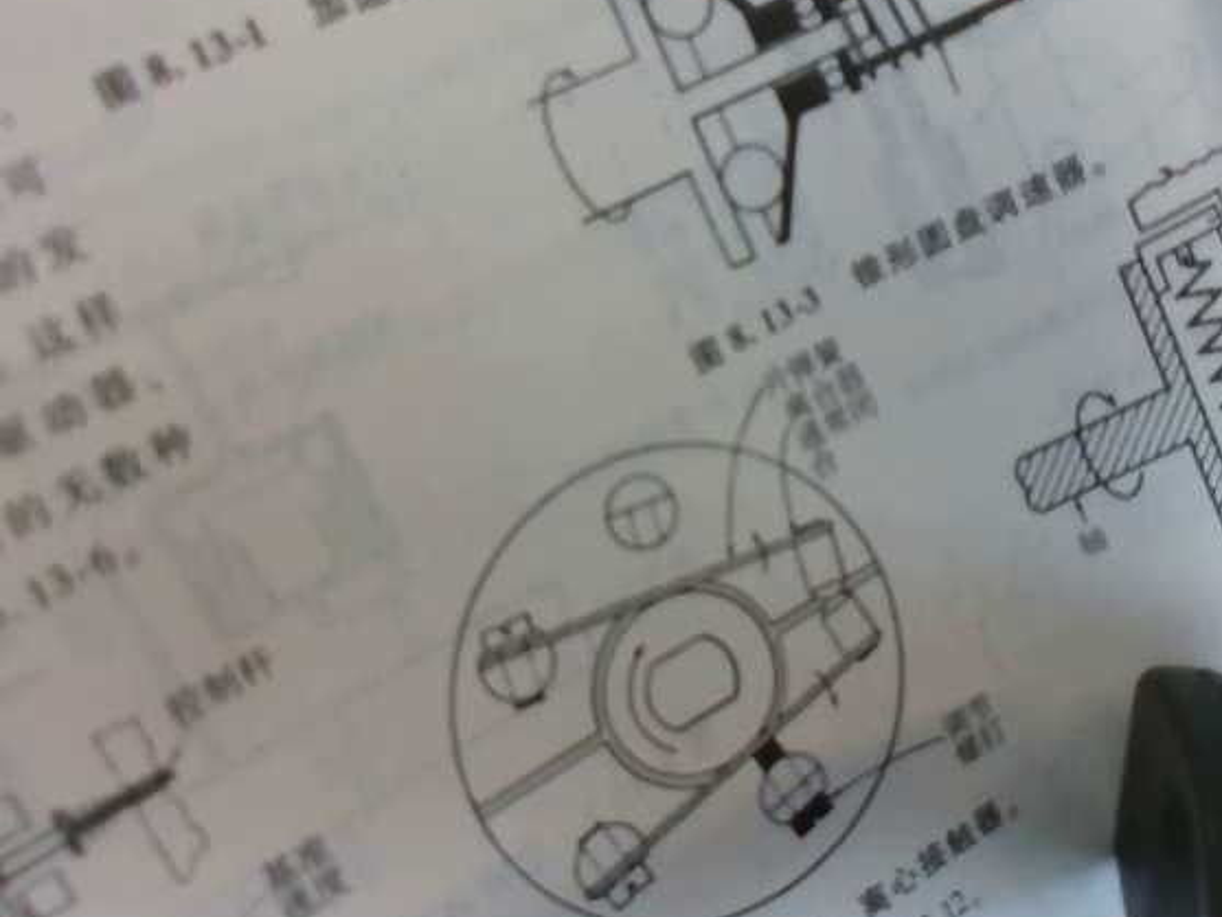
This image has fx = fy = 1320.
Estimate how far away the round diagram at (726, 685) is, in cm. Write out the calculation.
Real size ≈ 3.8 cm
Edge pixels: (453, 685), (900, 685)
Size in pixels = 900 - 453 = 447 px
Depth = focal length × real size / size in pixels = 1320 × 3.8 / 447 = 11.2 cm
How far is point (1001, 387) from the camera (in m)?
0.118
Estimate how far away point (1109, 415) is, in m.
0.122
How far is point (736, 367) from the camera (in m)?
0.111
